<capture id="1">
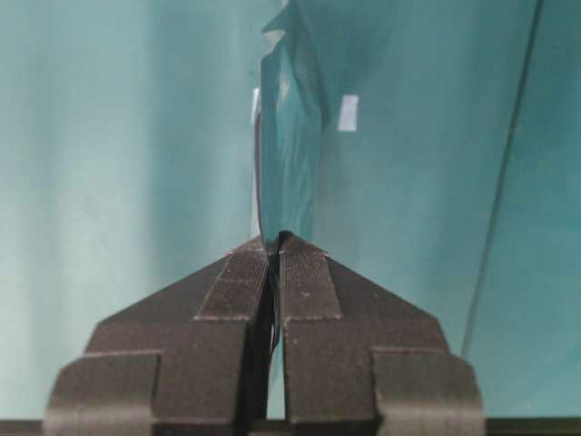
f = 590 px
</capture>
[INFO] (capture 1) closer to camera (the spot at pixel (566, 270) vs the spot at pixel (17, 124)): the spot at pixel (17, 124)
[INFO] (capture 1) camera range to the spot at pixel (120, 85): 11.1 inches
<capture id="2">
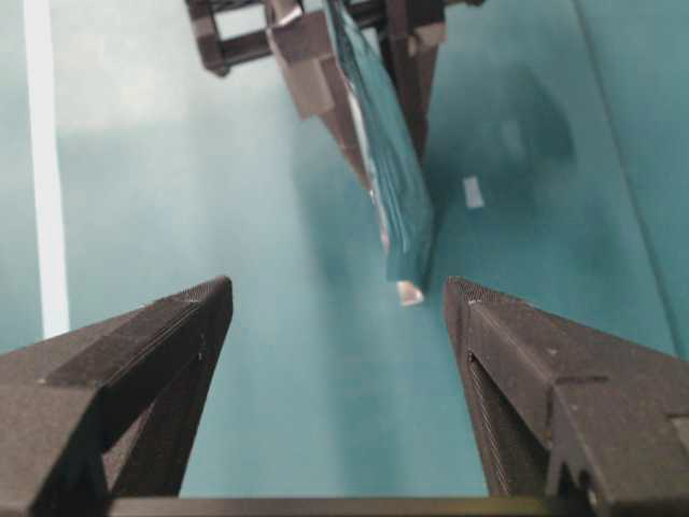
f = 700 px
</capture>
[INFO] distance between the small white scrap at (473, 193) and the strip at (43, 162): 10.4 inches
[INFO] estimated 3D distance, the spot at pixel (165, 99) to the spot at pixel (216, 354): 12.9 inches
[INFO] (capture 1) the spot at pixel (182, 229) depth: 12.5 inches
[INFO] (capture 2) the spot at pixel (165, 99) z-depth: 17.2 inches
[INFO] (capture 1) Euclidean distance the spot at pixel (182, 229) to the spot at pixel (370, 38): 5.4 inches
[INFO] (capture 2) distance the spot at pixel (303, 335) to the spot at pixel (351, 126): 4.7 inches
